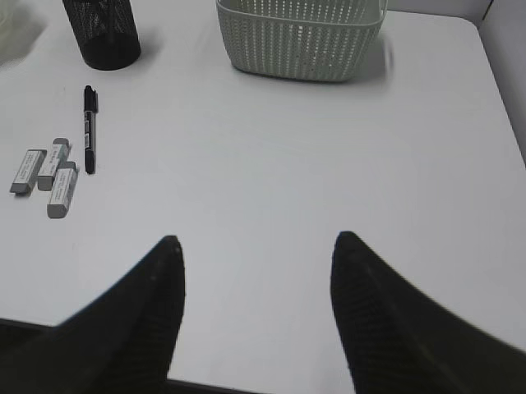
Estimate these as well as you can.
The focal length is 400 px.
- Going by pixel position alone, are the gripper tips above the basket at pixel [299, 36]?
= no
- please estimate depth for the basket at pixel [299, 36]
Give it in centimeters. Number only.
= 47.8
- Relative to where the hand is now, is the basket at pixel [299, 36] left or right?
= right
